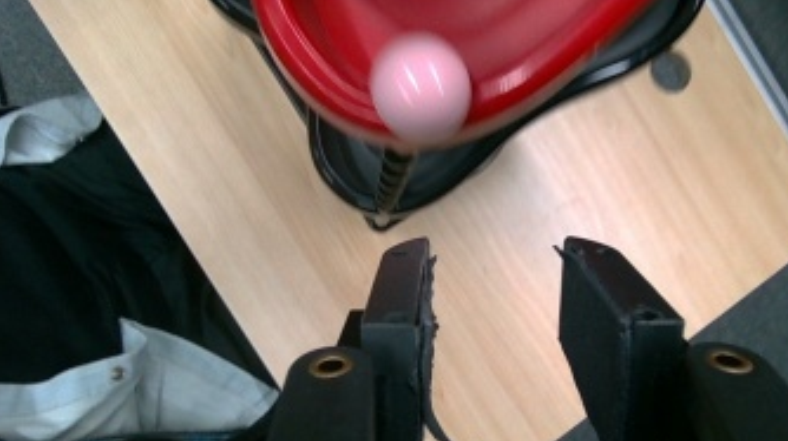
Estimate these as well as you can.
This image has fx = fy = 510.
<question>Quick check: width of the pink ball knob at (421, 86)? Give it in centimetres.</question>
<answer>about 3.3 centimetres</answer>
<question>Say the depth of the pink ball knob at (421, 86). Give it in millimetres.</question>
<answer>about 154 millimetres</answer>
